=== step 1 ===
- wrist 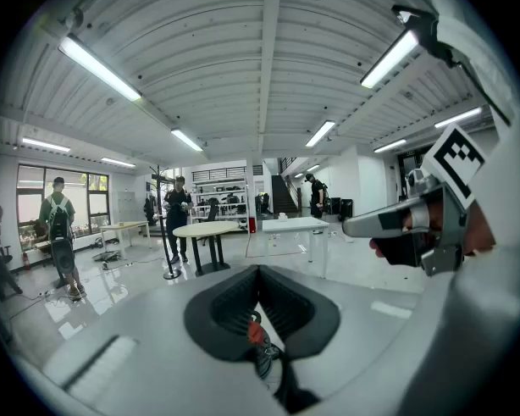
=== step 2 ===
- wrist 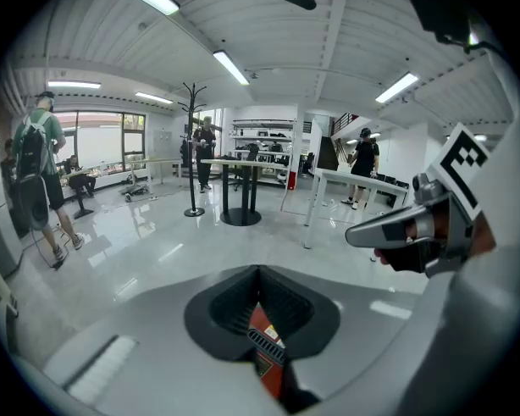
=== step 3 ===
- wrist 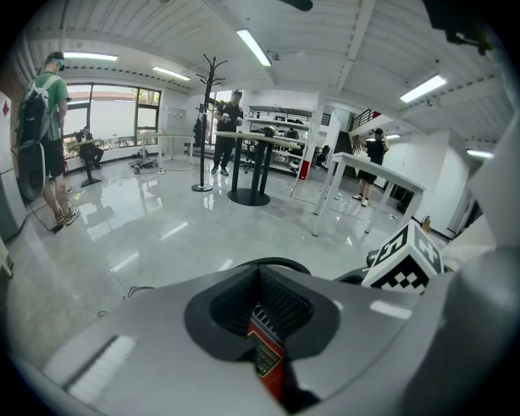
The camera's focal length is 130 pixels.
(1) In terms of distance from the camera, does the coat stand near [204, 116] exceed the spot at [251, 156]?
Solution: nope
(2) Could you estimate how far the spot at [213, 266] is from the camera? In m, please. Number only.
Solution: 0.69
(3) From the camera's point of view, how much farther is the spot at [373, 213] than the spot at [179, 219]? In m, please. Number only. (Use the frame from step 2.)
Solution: 0.80
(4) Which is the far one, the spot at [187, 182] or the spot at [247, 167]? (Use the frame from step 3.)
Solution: spot at [247, 167]
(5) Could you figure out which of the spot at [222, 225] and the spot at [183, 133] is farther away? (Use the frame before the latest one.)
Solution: spot at [183, 133]
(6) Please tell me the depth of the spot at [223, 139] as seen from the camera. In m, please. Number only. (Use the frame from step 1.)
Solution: 2.74
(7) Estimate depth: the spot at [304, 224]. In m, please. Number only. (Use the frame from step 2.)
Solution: 1.64
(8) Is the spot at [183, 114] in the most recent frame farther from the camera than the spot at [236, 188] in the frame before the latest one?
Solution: yep
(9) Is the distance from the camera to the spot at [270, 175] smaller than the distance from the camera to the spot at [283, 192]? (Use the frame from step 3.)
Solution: nope
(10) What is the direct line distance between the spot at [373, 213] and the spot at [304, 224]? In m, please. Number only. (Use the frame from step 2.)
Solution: 2.02
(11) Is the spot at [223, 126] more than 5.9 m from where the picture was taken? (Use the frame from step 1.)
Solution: nope
